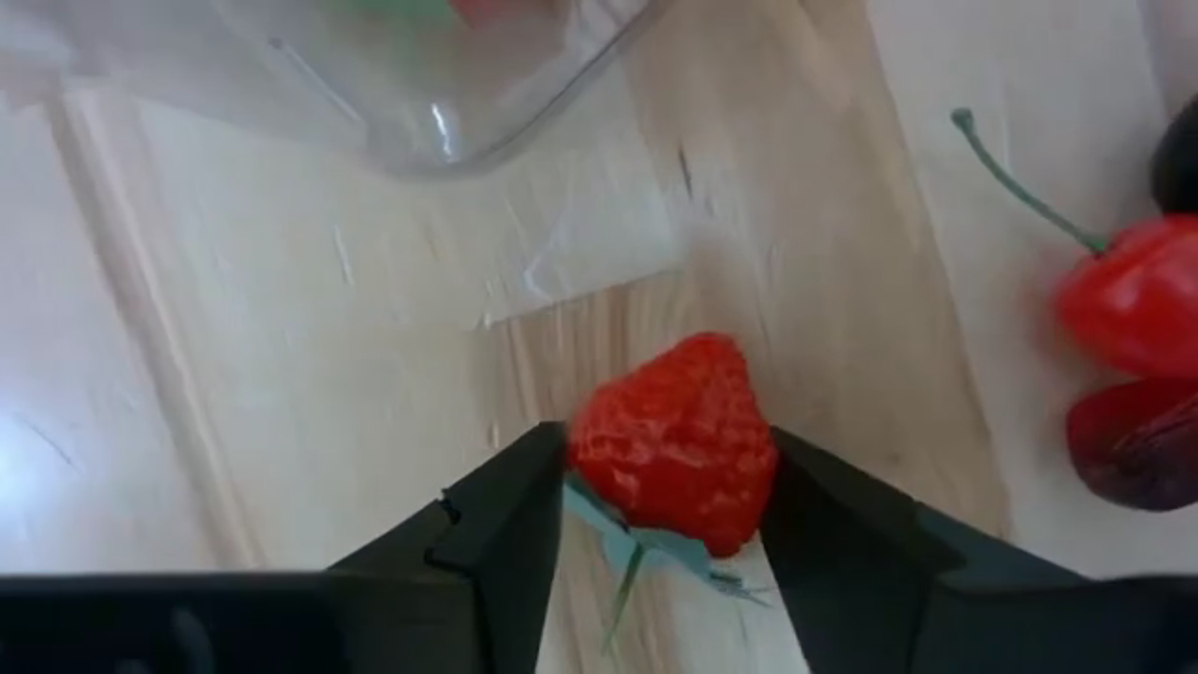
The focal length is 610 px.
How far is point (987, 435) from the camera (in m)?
0.106
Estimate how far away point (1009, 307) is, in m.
0.104
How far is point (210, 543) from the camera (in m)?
0.113
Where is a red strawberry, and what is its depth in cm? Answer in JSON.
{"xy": [671, 446], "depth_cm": 8.6}
